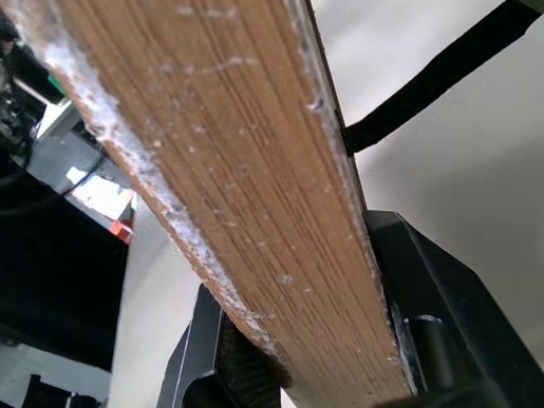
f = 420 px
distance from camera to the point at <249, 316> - 0.064 m
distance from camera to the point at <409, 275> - 0.065 m
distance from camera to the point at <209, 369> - 0.062 m
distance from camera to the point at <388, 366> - 0.071 m
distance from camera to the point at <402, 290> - 0.064 m
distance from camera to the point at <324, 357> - 0.069 m
